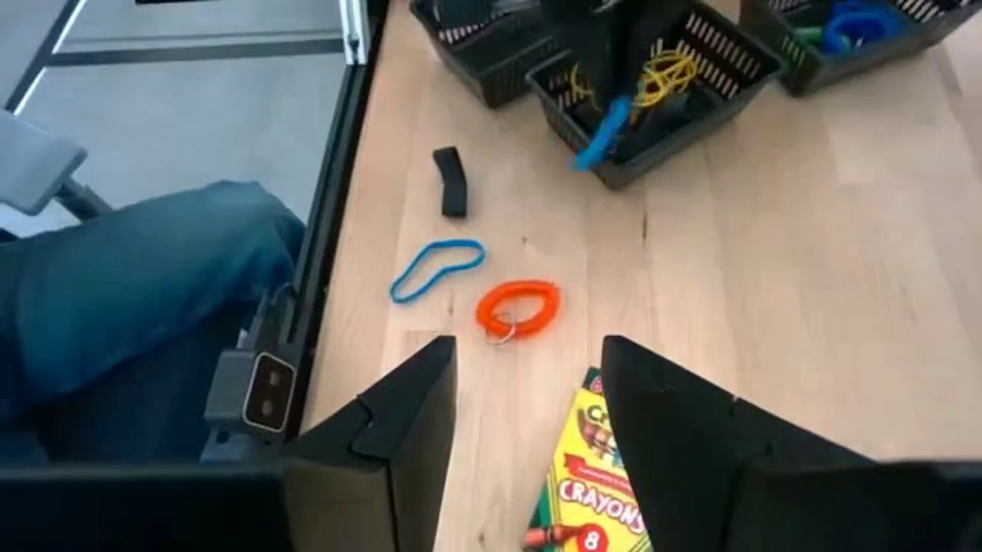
In which horizontal direction in the image must the crayon box at (585, 515) be moved to line up with the gripper?
left
With respect to the image's vertical axis, is the crayon box at (585, 515) displaced down or up from the orange coil?
down
